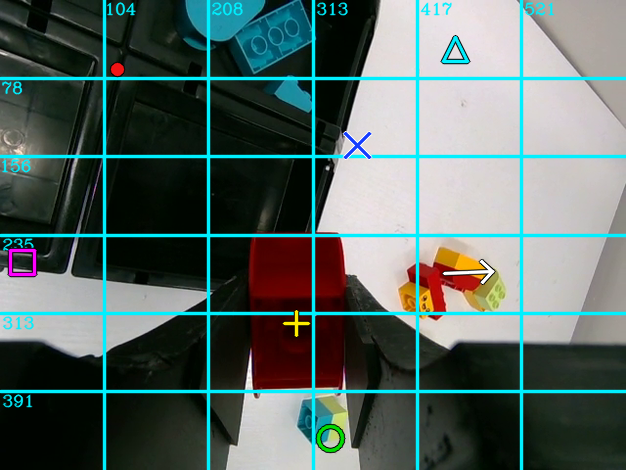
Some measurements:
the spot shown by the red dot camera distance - 19.1 centimeters
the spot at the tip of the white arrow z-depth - 51.1 centimeters
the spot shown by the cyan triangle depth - 42.5 centimeters
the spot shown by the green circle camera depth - 40.1 centimeters
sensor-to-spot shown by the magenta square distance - 18.7 centimeters
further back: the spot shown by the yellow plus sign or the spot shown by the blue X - the spot shown by the blue X
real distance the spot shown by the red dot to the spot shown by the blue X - 23.6 centimeters
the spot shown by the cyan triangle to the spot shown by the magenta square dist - 44.4 centimeters
